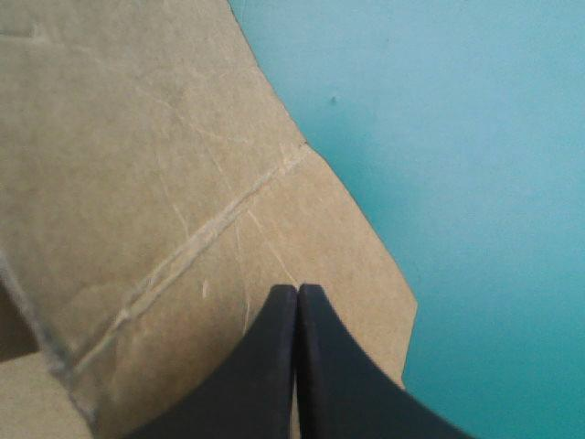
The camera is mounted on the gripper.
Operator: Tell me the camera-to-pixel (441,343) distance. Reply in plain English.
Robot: It's 24.2 centimeters away.
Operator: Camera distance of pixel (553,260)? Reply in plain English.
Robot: Its depth is about 23.0 centimeters.
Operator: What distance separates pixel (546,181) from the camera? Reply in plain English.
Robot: It's 22.4 centimeters away.
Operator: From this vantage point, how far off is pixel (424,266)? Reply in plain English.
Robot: I'd say 23.6 centimeters.
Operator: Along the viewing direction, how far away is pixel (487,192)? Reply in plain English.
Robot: Estimated at 22.7 centimeters.
